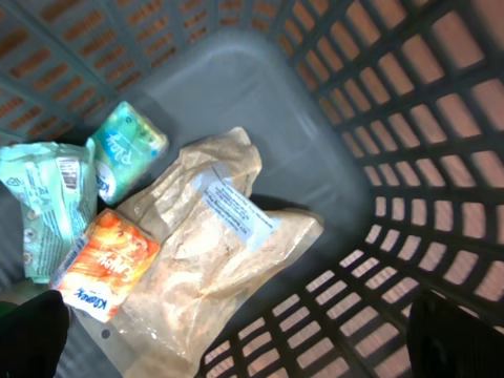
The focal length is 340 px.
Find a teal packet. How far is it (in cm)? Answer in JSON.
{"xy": [130, 143], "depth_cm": 27.1}
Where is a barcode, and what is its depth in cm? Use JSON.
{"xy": [67, 163], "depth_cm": 25.6}
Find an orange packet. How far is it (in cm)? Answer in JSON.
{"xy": [111, 255], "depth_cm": 25.6}
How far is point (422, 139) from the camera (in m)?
0.209
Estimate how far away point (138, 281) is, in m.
0.279
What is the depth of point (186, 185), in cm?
27.8
